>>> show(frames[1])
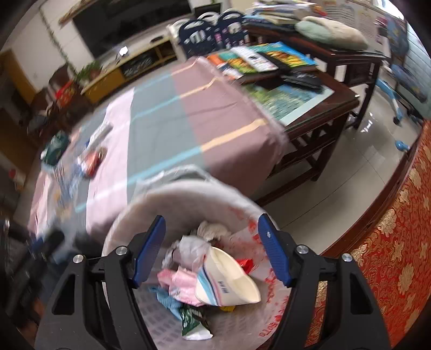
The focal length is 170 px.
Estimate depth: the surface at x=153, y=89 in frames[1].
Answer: 48.1 centimetres
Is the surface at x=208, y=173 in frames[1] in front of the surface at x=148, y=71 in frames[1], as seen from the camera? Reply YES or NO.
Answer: YES
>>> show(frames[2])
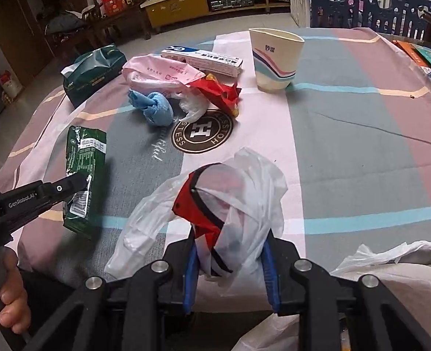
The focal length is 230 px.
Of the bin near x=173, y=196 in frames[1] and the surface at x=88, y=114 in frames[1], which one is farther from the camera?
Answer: the surface at x=88, y=114 in frames[1]
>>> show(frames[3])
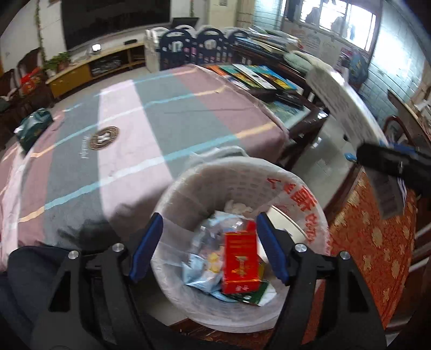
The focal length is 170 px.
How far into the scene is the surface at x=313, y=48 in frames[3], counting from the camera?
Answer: 217.3 centimetres
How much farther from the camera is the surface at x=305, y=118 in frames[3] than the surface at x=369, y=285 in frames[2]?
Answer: 38.0 centimetres
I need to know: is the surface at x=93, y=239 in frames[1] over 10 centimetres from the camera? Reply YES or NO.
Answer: YES
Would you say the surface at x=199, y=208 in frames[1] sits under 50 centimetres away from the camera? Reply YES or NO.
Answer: YES
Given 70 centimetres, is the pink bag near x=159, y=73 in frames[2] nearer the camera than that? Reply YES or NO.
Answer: YES
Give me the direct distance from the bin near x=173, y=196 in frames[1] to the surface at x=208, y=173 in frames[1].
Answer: 6.8 centimetres
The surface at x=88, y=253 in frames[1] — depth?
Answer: 28.1 centimetres
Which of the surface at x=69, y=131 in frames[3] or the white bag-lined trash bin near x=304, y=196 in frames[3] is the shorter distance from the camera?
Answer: the white bag-lined trash bin near x=304, y=196 in frames[3]
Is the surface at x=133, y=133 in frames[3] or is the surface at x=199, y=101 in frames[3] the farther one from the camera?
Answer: the surface at x=199, y=101 in frames[3]
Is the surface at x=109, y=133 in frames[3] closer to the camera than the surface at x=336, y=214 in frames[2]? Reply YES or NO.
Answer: NO
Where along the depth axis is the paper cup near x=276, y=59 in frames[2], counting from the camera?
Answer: 26.8 centimetres
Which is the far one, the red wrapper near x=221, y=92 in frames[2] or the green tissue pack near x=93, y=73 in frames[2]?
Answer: the green tissue pack
